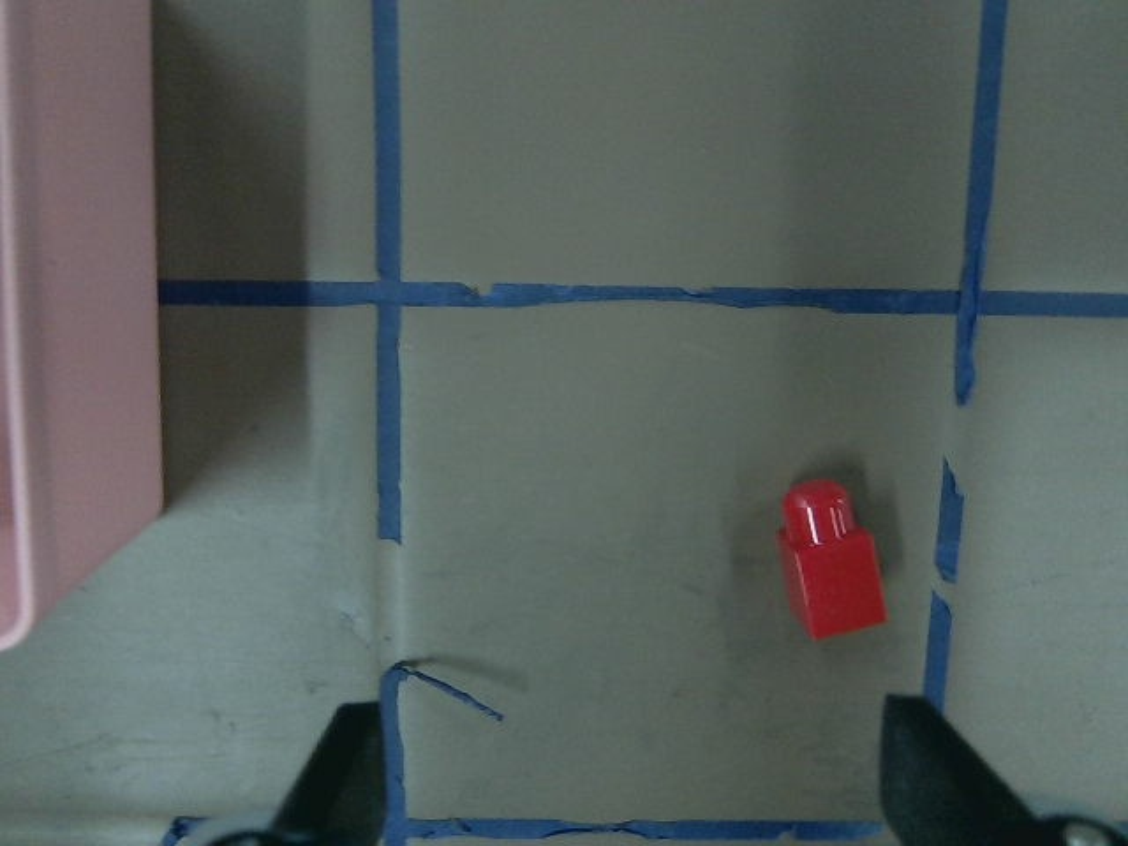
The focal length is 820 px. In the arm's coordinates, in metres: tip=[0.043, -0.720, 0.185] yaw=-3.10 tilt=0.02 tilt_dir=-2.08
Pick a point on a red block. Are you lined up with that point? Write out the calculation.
Red block: at (829, 554)
Going straight down, the gripper lands at: (592, 518)
Gap right in the picture ≈ 0.091 m
Gap up in the picture ≈ -0.010 m
Picture right, in the arm's axes = (cos(yaw), sin(yaw)) = (cos(-3.10), sin(-3.10)) = (-0.999, -0.042)
Picture up, in the arm's axes = (-sin(yaw), cos(yaw)) = (0.042, -0.999)
Move = gap right * picture right + gap up * picture up = 0.091 * (-0.999, -0.042) + (-0.010) * (0.042, -0.999) = (-0.091, 0.006) m
Target = tip + move = (0.043, -0.720) + (-0.091, 0.006) = (-0.048, -0.714) m
Length of the move = sqrt((-0.091)^2 + 0.006^2) = 0.091 m
Lined up (within 0.02 m)? 0.091 >= 0.02, so no
